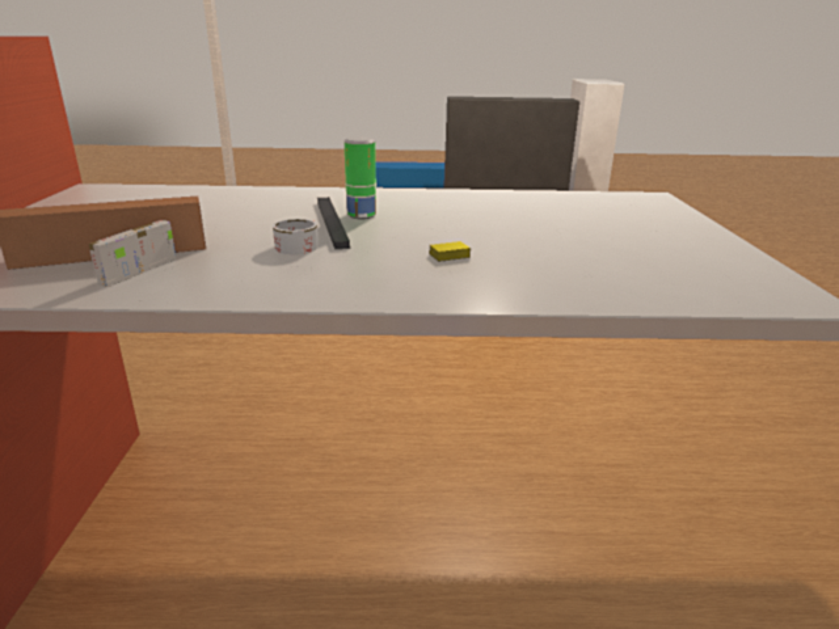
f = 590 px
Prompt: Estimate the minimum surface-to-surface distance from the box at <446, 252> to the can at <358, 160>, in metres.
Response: 0.21m

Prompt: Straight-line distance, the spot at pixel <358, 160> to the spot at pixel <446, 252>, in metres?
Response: 0.26m

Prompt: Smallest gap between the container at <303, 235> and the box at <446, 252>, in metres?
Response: 0.17m

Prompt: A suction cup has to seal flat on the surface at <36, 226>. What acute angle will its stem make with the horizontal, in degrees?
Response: 0°

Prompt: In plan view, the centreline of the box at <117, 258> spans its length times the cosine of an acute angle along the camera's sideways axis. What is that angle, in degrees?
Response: 66°

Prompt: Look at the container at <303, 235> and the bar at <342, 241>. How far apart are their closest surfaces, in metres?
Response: 0.02m

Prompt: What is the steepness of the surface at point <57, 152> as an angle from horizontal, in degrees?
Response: 90°

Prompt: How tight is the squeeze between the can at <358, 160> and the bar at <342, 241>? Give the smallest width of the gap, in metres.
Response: 0.02m

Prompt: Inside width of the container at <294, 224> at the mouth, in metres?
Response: 0.06m

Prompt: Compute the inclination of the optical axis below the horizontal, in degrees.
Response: 25°

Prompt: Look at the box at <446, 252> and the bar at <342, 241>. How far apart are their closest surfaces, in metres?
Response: 0.12m

